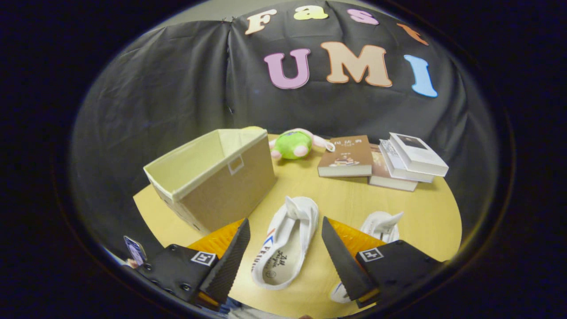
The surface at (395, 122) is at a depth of 24.2 in.
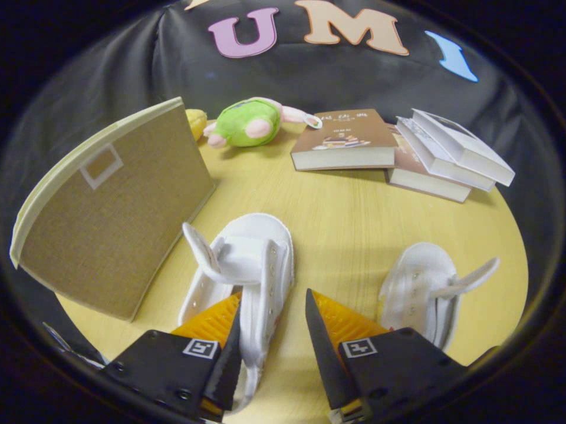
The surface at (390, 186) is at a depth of 11.3 in.
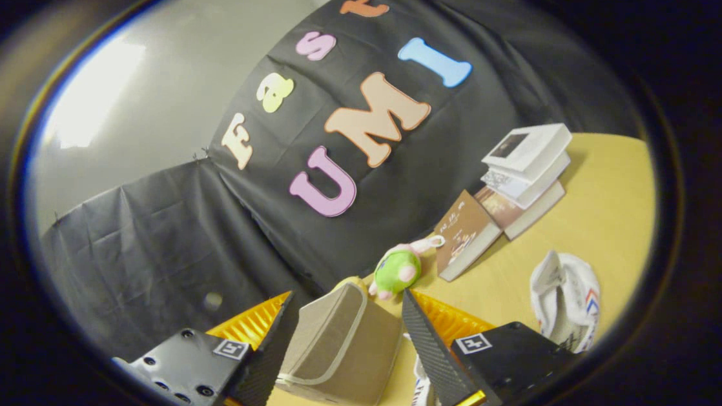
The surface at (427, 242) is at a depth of 21.4 in.
